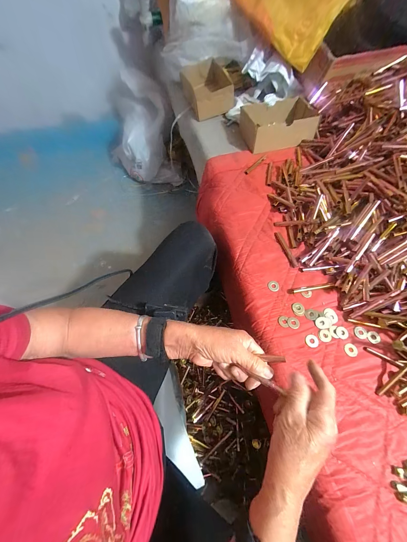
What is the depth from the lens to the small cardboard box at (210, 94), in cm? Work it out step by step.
Edge pixels: (201, 61), (218, 116)
Actual size parallel to the image plane ≈ 18.8 cm
Size in the image = √((218 − 201)² + (116 − 61)²) = 58 px
Focal length ≈ 210 px
Depth = focal length × actual size / size in the image = 210 × 18.8 / 58 = 68.1 cm
